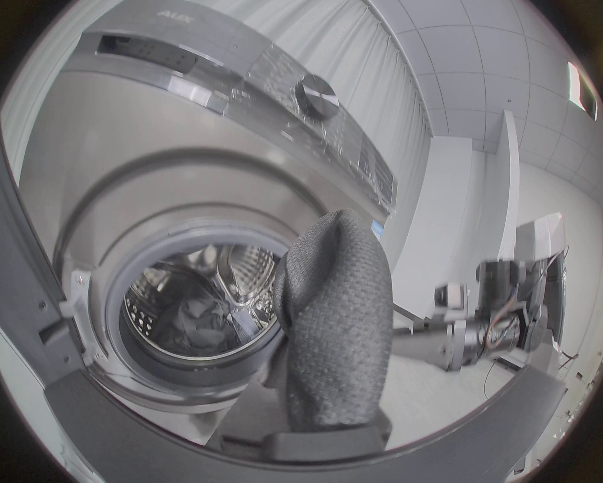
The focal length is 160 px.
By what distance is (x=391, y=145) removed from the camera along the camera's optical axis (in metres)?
1.239

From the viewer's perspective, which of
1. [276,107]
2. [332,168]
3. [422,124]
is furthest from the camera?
[422,124]

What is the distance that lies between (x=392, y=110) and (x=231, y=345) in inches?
77.18

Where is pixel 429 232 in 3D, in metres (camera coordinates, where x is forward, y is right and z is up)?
(1.927, 1.792, 0.112)

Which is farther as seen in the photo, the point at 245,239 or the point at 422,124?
the point at 422,124

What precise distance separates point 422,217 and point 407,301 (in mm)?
1224

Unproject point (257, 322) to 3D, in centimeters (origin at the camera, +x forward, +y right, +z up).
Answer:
(49.0, -14.6, -26.7)

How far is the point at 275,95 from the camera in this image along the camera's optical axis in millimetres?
129

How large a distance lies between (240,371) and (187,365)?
11.0 cm

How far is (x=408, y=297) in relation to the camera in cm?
192.6

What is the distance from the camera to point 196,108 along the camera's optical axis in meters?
0.102

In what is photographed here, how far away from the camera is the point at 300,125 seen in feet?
0.524

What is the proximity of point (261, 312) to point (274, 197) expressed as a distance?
477mm

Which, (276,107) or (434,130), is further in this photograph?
(434,130)

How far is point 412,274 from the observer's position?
195.5 cm

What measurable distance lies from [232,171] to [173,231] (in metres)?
0.084

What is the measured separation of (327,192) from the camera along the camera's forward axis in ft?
0.729

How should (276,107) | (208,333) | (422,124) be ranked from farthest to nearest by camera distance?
(422,124) → (208,333) → (276,107)

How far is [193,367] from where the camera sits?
0.241 m

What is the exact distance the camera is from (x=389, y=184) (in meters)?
0.322

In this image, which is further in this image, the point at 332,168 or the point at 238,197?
the point at 332,168

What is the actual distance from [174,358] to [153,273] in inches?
9.92

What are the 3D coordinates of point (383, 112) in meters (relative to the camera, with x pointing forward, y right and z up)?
(1.054, 0.688, 1.077)
